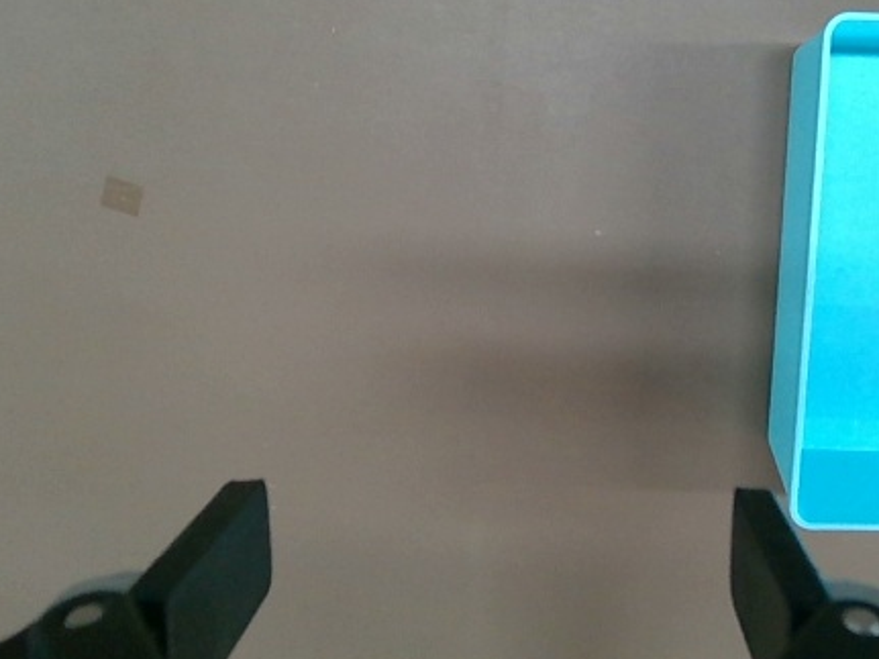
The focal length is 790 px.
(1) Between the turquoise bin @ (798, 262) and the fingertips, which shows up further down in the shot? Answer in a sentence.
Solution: The fingertips are further down in the shot.
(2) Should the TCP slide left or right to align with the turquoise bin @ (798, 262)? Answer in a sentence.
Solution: With the gripper as reference, the turquoise bin @ (798, 262) sits to the right.
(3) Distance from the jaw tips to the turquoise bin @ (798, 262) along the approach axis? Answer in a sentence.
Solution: Counting only the direction the gripper points, the turquoise bin @ (798, 262) is ahead of the jaw tips by 35.3 centimeters.
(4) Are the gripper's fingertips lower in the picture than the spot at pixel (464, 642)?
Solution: No.
